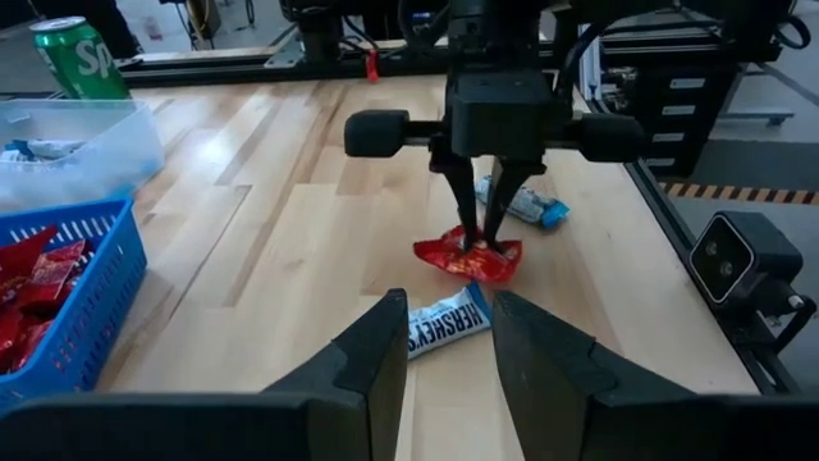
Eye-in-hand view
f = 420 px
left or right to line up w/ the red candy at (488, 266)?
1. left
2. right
2.
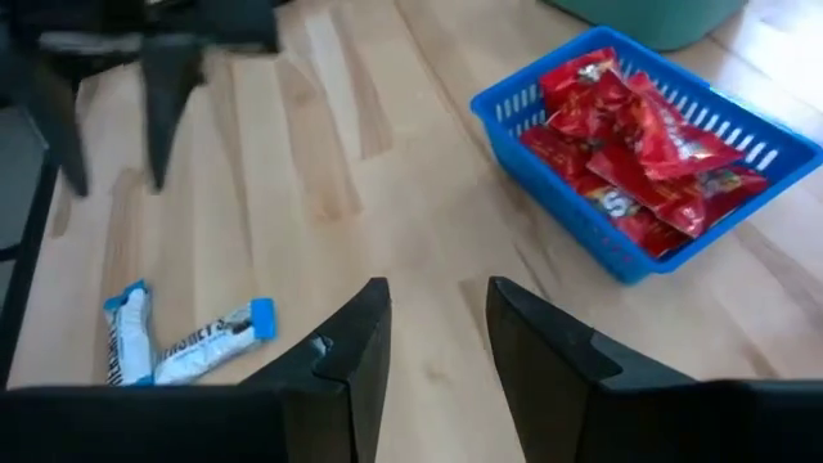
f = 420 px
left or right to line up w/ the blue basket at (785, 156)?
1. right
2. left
1.
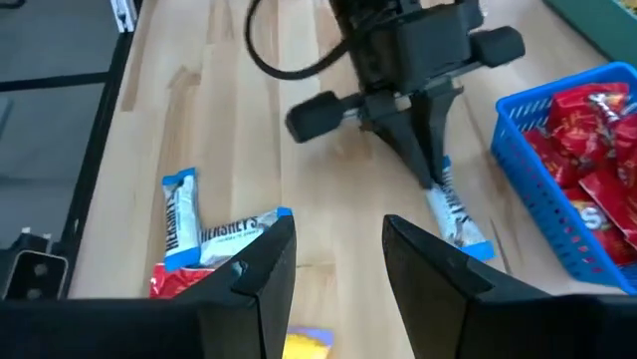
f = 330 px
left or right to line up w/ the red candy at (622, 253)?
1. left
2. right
2.
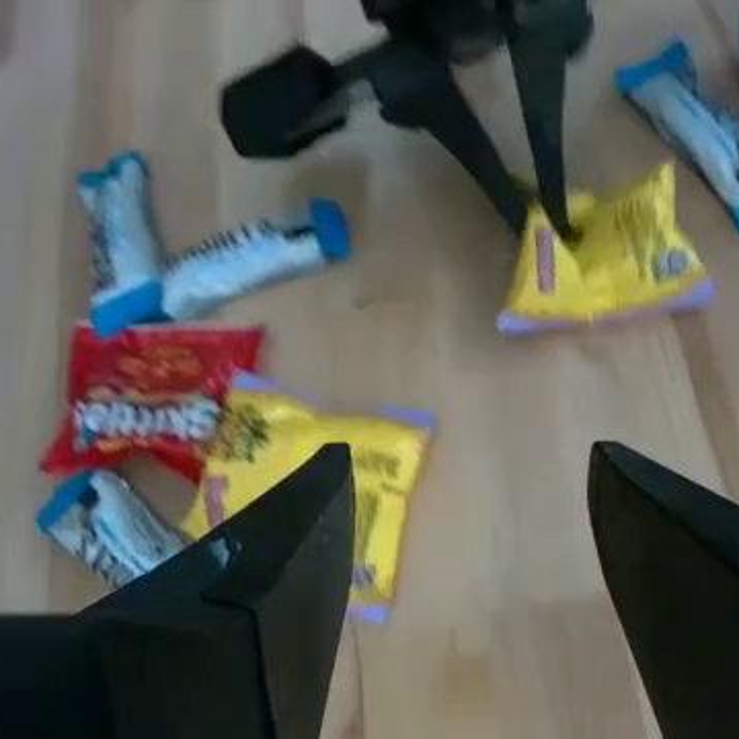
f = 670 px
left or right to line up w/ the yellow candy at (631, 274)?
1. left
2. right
2.
